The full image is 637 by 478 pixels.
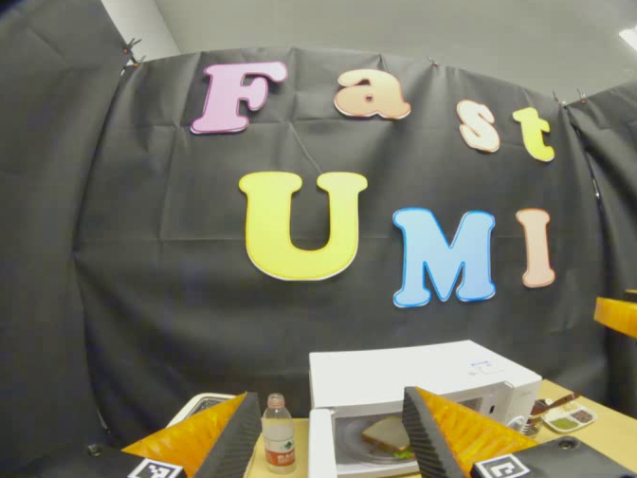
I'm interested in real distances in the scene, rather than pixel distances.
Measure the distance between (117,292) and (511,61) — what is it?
10.070 feet

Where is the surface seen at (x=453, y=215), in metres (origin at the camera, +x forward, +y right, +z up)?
(0.872, 0.417, 0.087)

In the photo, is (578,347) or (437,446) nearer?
(437,446)

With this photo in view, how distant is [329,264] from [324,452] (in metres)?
0.554

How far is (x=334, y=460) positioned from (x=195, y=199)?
29.34 inches

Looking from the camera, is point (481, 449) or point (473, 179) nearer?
point (481, 449)

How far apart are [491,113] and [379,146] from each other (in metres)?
0.550

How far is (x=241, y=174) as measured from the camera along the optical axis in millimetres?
810

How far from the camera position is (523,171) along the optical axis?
93.5 centimetres

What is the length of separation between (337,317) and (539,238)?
800 mm

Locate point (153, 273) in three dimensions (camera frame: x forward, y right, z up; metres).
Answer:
(0.711, -0.438, -0.096)

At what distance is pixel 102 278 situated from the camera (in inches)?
26.75

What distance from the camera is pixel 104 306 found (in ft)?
2.194

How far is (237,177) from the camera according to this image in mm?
806

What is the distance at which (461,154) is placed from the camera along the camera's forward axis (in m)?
0.908

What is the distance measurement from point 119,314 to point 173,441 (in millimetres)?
779

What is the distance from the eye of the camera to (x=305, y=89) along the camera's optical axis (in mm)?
894

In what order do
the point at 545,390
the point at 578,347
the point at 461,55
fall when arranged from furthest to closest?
1. the point at 461,55
2. the point at 578,347
3. the point at 545,390

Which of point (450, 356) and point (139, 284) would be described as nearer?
point (450, 356)

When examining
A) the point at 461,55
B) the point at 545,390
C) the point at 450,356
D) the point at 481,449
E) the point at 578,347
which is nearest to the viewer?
the point at 481,449

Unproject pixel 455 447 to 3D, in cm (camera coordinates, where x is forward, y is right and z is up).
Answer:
(7.7, 4.9, -8.5)

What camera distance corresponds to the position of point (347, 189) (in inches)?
33.00

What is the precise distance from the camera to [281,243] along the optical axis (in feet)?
2.562
